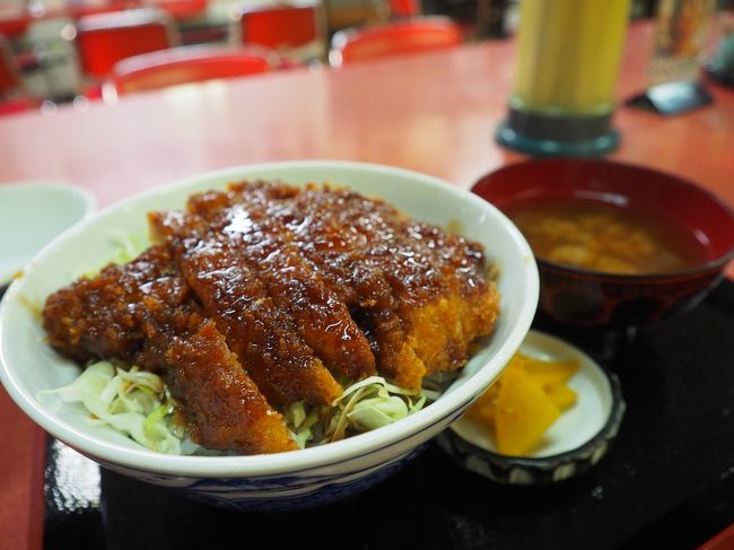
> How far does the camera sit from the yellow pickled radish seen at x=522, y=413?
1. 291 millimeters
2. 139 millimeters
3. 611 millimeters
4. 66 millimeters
1
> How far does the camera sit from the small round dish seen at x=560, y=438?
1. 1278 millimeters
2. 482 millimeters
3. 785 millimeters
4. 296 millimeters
4
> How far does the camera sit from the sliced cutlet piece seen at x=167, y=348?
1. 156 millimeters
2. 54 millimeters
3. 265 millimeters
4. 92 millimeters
3
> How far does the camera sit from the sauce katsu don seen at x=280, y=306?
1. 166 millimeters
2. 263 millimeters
2
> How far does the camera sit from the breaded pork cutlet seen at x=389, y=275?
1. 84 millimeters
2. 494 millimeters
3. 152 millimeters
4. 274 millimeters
4
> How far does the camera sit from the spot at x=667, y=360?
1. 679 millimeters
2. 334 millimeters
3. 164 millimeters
2
